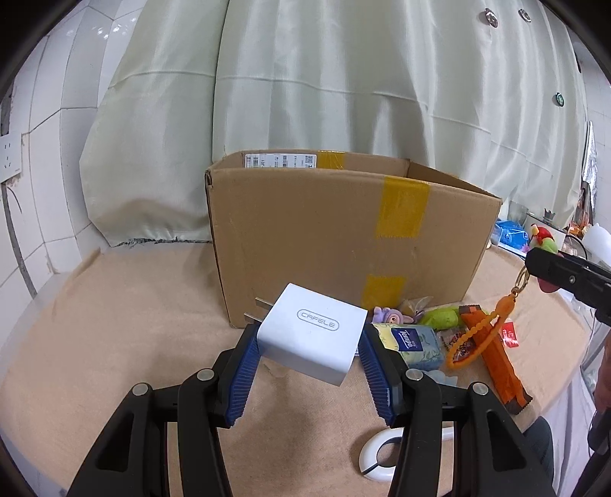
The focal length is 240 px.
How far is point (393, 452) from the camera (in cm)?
13.4
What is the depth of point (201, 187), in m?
0.371
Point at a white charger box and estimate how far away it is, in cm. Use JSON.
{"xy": [310, 332], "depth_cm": 10.5}
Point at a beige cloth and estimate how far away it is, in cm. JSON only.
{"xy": [136, 314], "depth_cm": 23.3}
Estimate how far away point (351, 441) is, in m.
0.145
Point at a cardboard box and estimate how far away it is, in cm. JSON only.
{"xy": [366, 232], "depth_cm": 20.4}
